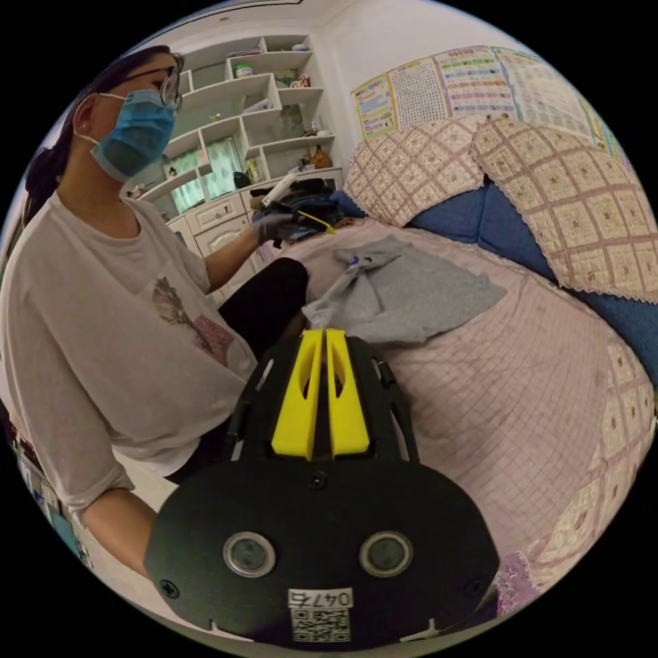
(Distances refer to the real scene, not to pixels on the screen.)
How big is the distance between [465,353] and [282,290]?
704 mm

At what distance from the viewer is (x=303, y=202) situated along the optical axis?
3.940 ft

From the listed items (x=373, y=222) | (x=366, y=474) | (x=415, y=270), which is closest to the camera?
(x=366, y=474)

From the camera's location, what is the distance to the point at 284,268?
0.824 meters

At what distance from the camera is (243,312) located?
0.736 m

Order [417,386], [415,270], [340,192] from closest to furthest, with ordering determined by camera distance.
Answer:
1. [417,386]
2. [415,270]
3. [340,192]

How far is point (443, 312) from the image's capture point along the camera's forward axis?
1.670 ft

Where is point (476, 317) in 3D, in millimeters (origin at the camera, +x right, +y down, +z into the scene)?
(435, -44, 471)

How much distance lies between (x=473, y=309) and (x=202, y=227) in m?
2.536

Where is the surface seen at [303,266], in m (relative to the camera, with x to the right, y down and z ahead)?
(-0.124, -0.312, 0.879)

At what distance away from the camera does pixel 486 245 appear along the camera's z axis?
2.541 feet

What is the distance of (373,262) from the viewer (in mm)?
785

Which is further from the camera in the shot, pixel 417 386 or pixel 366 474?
pixel 417 386

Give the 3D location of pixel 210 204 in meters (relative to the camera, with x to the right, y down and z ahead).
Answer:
(-1.345, -1.432, 1.634)

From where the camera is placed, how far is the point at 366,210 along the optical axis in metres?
1.396

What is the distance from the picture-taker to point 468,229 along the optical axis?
0.832 meters

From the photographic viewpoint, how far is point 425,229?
1067 millimetres

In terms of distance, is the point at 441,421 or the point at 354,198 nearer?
the point at 441,421

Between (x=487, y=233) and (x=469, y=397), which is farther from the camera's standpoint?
(x=487, y=233)

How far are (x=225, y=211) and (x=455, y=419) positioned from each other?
2.558 m

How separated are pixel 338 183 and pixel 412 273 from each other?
7.321ft

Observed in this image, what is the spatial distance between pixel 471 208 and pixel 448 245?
290mm

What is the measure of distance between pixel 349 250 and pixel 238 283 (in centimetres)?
185.0
